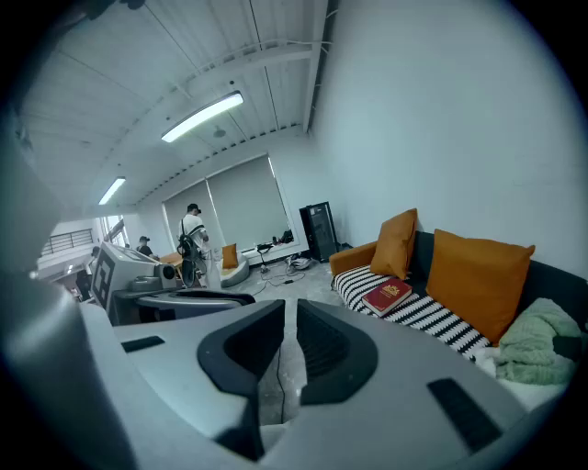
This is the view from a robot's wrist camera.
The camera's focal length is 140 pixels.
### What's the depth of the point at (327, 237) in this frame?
2.34 m

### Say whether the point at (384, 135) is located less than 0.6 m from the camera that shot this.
no

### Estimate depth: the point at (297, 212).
2.97 m

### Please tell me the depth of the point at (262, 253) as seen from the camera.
3.10 m

